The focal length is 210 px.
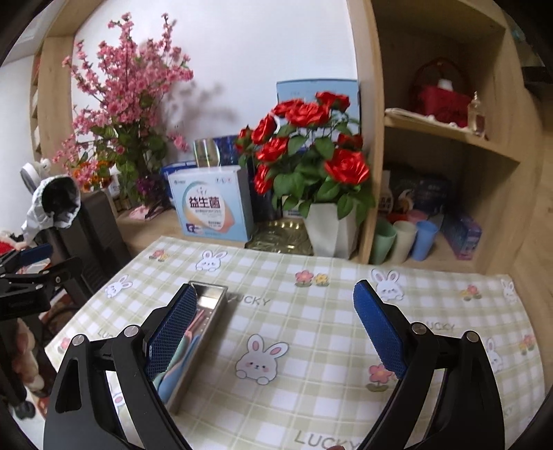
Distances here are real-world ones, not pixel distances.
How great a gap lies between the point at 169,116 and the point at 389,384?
122.8cm

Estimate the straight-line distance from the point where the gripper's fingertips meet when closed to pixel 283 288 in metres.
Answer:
0.35

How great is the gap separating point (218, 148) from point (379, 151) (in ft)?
1.70

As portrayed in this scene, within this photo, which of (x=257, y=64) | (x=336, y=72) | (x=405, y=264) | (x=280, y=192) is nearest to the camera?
(x=280, y=192)

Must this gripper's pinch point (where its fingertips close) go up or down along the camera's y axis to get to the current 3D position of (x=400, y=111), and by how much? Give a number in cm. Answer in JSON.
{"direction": "up", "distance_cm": 23.8}

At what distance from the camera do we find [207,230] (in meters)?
0.72

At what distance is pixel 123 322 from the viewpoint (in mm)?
372

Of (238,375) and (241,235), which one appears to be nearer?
(238,375)

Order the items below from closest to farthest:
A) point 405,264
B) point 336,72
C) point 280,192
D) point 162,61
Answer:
1. point 280,192
2. point 405,264
3. point 336,72
4. point 162,61

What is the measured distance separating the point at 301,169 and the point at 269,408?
1.342 ft

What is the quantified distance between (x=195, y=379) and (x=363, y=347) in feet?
0.96

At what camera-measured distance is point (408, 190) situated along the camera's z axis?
56.1cm

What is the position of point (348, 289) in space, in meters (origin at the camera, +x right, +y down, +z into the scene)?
(0.168, 0.132, 0.439)

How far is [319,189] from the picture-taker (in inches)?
15.76

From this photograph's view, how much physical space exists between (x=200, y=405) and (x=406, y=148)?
2.936 feet

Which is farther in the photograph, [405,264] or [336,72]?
[336,72]

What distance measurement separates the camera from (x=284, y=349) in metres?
0.33

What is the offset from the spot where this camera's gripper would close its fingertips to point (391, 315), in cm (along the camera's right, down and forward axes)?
(5.1, 0.1, -5.2)

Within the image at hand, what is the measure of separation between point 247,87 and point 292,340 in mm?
840

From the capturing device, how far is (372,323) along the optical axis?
8.6cm

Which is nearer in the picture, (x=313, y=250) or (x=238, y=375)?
(x=238, y=375)

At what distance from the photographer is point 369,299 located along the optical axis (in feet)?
0.30

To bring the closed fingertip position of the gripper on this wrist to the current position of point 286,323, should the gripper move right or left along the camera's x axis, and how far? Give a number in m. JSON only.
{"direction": "right", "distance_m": 0.025}

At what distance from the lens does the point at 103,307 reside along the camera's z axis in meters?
0.40

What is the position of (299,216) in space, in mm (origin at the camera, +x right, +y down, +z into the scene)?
(101, -50, 799)

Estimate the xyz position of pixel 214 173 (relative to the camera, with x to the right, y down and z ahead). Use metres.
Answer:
(-0.173, -0.165, 0.601)

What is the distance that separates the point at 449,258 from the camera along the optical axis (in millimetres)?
503
